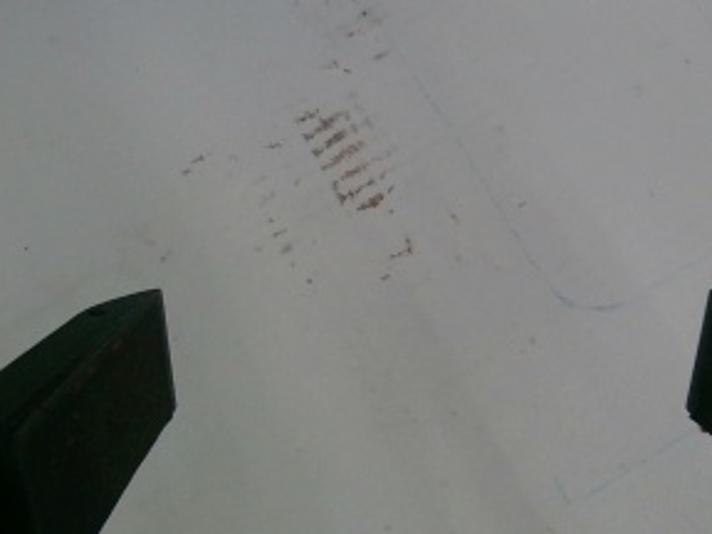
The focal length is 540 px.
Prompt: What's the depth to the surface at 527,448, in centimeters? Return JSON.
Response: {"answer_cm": 27.0}

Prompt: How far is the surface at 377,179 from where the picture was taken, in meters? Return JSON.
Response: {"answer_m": 0.310}

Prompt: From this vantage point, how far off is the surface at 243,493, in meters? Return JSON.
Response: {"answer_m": 0.272}

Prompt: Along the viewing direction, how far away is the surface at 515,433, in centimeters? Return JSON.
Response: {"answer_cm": 27.3}

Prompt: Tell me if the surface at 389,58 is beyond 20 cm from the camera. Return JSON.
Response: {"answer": true}

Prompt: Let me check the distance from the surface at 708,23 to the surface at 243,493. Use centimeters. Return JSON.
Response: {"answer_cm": 38.9}

